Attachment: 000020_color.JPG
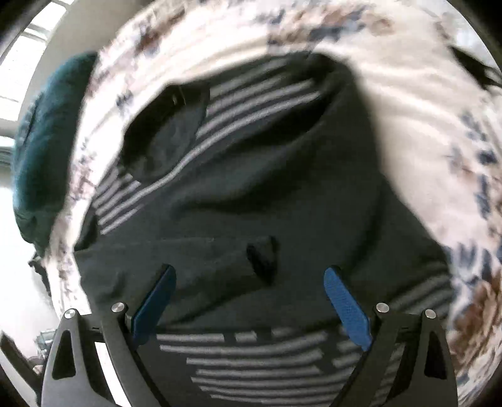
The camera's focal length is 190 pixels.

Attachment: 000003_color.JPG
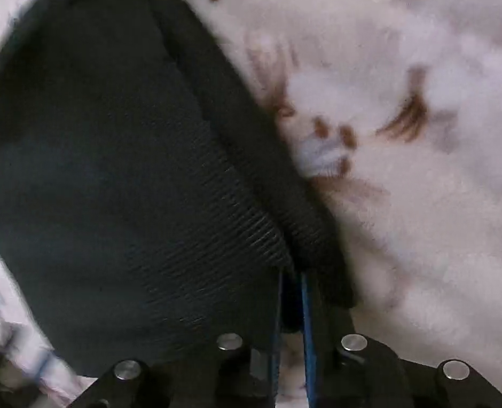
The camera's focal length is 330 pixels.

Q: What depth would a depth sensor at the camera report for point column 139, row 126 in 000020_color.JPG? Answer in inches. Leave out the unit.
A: 8.2
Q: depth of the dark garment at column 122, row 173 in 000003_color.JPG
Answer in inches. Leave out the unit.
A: 6.0
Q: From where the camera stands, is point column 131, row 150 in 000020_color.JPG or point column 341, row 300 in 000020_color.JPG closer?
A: point column 341, row 300 in 000020_color.JPG
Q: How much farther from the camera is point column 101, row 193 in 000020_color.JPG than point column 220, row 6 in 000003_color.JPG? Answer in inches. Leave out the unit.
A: 5.5
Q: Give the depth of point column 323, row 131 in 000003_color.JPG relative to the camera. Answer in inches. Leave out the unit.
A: 4.6
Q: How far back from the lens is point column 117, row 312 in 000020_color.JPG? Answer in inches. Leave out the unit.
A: 2.4
